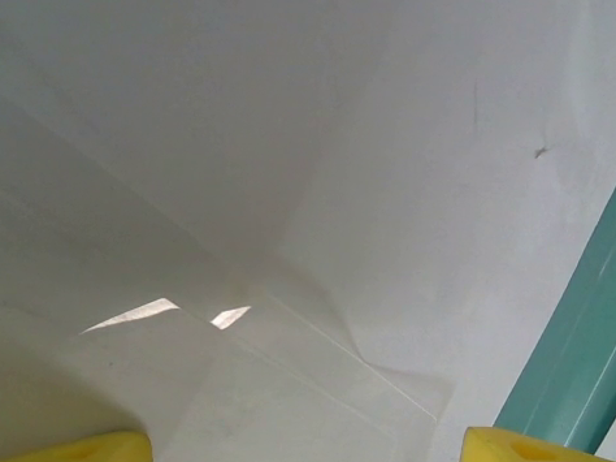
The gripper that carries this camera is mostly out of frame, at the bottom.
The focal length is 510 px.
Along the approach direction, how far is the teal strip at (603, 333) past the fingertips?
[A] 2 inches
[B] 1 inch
A
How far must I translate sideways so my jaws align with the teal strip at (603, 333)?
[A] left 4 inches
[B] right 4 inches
B
